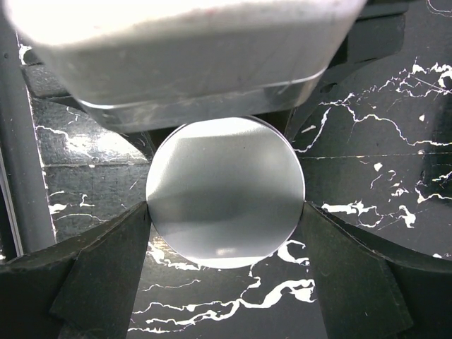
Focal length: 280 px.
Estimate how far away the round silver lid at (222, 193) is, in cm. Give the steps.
Real span ≈ 8.0 cm
Edge pixels: (148, 204), (303, 182)
Span in pixels = √((303 - 148)² + (204 - 182)²) = 157 px
Distance = focal length · real span / span in pixels = 280 · 8.0 / 157 = 14.3 cm
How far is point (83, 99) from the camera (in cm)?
3.8
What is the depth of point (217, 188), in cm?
13.9
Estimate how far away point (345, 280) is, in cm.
9.4
